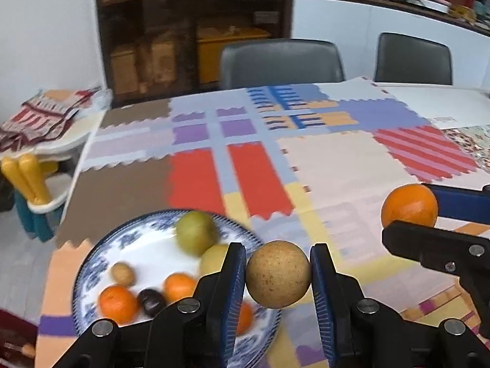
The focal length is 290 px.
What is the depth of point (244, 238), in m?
0.315
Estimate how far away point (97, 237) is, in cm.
30.9
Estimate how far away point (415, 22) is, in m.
1.251
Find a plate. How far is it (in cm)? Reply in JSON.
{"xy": [91, 273], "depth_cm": 25.5}
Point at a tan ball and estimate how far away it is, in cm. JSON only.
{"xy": [277, 273], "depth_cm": 11.0}
